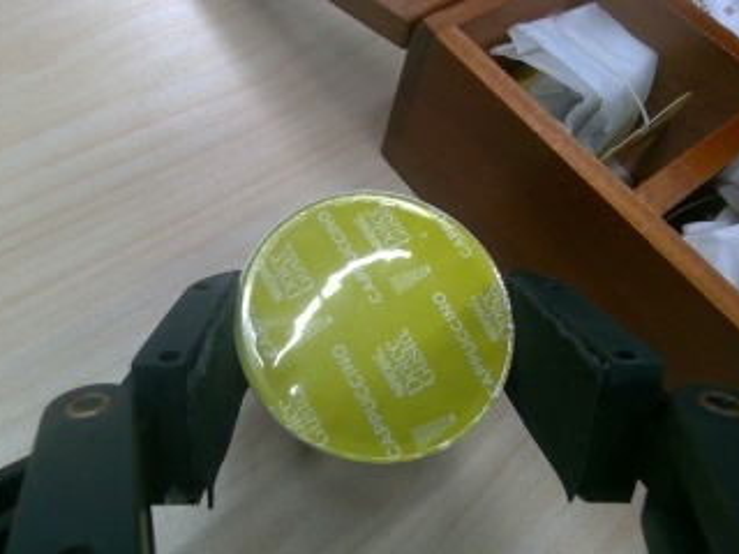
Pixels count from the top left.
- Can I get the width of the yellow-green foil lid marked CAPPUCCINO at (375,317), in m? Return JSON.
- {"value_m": 0.047}
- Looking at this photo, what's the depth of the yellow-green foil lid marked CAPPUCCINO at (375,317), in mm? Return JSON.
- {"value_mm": 85}
